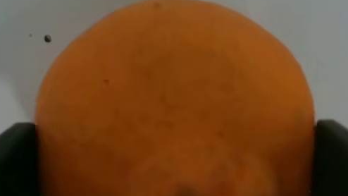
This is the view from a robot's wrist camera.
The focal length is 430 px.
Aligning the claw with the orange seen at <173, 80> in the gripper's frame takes 0.1 cm to the left and 2.4 cm up.
